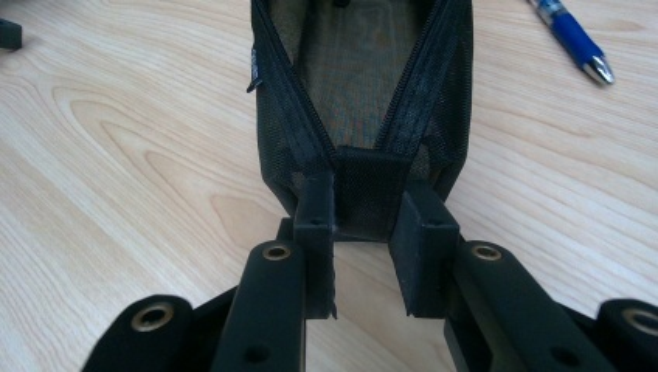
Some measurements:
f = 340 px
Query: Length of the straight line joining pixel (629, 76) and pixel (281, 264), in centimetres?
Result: 22.1 centimetres
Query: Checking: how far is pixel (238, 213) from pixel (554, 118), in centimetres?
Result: 17.2 centimetres
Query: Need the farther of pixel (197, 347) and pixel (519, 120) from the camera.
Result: pixel (519, 120)
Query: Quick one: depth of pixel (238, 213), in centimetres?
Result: 17.4 centimetres
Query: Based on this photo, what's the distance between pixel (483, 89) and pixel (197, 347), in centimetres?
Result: 19.3 centimetres
